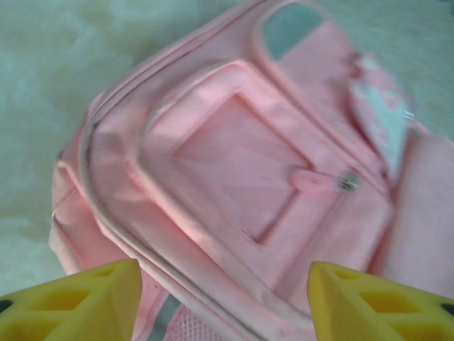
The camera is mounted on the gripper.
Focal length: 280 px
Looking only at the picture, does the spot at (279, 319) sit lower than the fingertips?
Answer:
Yes.
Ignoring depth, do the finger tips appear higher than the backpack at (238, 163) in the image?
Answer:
No.
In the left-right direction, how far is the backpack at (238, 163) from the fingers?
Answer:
Probably 0.008 m to the right.
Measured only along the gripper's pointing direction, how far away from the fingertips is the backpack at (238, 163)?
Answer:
Close to 0.082 m.
